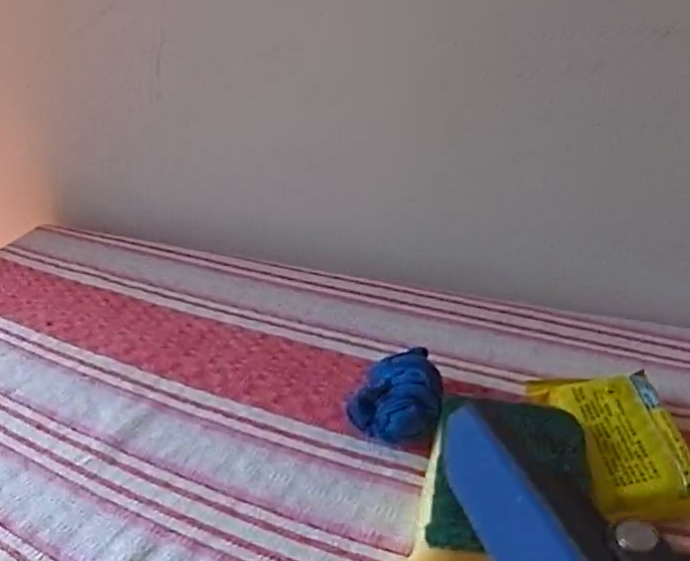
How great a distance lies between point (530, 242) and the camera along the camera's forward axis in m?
0.34

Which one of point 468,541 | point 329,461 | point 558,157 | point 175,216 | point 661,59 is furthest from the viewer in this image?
point 175,216

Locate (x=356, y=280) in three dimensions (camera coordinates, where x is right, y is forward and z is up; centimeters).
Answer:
(0.7, 35.7, 0.0)

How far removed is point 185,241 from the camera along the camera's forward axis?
404 millimetres

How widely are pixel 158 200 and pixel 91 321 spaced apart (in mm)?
118

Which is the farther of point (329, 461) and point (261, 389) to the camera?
point (261, 389)

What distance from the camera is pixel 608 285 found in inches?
13.07

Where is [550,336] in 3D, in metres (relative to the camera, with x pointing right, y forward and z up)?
(0.109, 0.312, -0.030)

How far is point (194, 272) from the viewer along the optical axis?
360 millimetres

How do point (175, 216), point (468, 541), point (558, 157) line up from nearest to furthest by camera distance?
1. point (468, 541)
2. point (558, 157)
3. point (175, 216)

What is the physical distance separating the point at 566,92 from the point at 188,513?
0.26 m

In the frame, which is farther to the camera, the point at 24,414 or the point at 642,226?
the point at 642,226

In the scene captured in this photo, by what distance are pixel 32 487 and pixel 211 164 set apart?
22.9cm

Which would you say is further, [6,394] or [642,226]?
[642,226]

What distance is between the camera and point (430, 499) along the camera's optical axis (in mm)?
191

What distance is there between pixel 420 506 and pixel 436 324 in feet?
0.41

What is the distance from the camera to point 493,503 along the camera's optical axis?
0.325 feet

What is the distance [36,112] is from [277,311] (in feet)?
0.78

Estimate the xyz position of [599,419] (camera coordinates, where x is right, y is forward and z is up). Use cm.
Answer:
(10.4, 22.9, -5.6)

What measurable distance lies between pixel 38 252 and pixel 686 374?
0.40 meters

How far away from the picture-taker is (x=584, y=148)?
30.2 cm

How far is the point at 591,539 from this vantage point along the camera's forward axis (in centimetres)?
7.8

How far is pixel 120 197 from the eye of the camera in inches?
15.85
